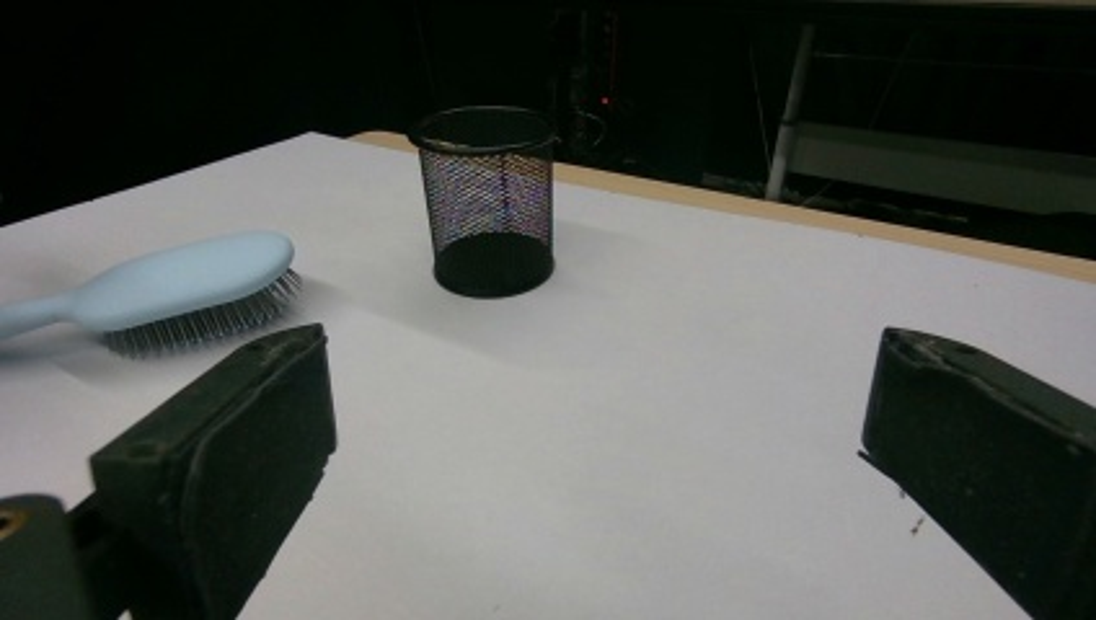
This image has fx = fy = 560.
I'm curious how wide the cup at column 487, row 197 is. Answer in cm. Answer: about 7.5 cm
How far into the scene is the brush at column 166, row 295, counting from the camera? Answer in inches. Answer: about 11.8 in
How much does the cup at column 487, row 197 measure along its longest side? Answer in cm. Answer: about 12.7 cm
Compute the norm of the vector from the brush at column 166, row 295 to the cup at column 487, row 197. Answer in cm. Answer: about 18.0 cm
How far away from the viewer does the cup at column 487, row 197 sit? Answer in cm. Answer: about 32.0 cm
